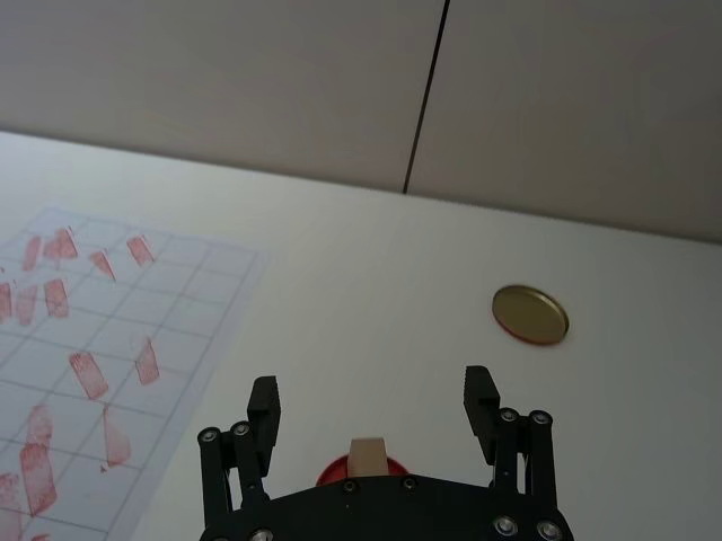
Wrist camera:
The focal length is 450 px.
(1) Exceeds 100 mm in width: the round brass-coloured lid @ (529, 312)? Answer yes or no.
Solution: no
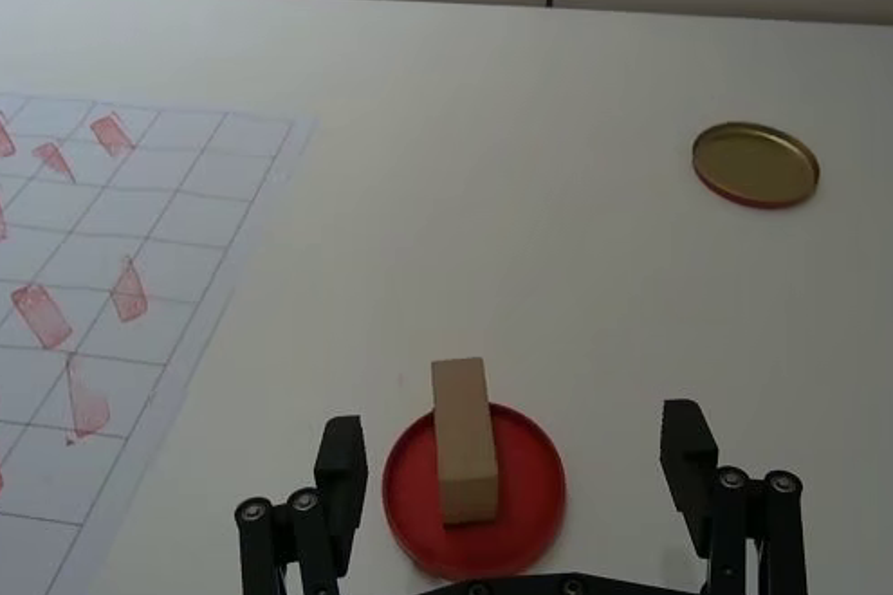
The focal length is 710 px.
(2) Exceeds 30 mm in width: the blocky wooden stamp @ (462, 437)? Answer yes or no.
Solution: no
